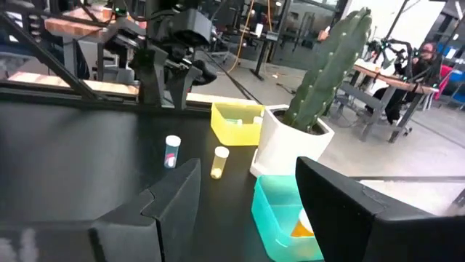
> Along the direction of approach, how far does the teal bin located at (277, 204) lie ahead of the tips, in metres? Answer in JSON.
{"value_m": 0.266}
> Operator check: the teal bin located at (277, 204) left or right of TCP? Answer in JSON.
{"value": "right"}
